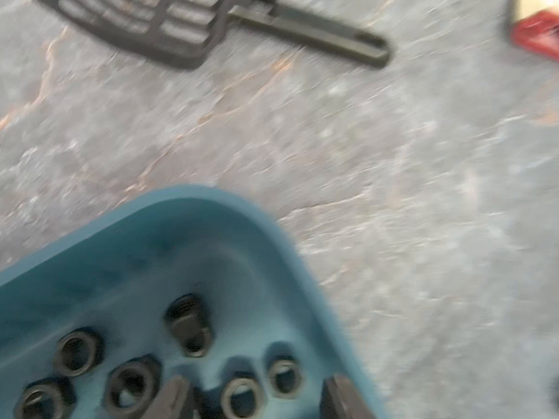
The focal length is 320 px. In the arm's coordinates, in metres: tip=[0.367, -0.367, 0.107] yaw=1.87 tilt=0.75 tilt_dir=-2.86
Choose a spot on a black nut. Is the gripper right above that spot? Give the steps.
Black nut: pixel (44, 408)
Going straight down, the gripper lands at: (249, 354)
Gap right in the picture ≈ -0.107 m
Gap up in the picture ≈ -0.024 m
Picture right, in the arm's axes = (cos(yaw), sin(yaw)) = (cos(1.87), sin(1.87)) = (-0.295, 0.956)
Picture up, in the arm's axes = (-sin(yaw), cos(yaw)) = (-0.956, -0.295)
Move = gap right × picture right + gap up × picture up = -0.107 × (-0.295, 0.956) + (-0.024) × (-0.956, -0.295) = (0.055, -0.095) m
New position = tip + move = (0.367, -0.367) + (0.055, -0.095) = (0.422, -0.462) m
Length of the move = √(0.055² + (-0.095)²) = 0.110 m
Lined up (within 0.02 m)? 0.110 ≥ 0.02, so no
